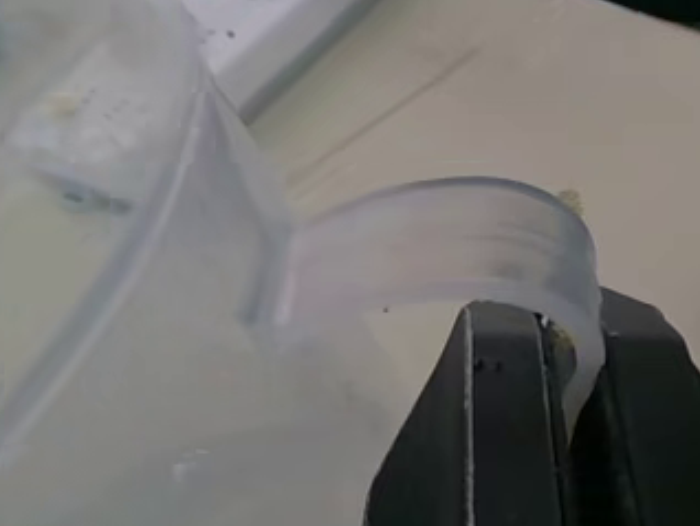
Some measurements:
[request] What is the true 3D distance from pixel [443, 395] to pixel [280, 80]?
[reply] 32.1 centimeters.
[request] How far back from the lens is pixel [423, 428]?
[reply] 7.0 centimeters.
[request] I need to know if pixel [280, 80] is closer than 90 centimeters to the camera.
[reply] Yes.
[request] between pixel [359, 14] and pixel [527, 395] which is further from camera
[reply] Pixel [359, 14].
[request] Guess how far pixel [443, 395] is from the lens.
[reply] 7.2 centimeters.
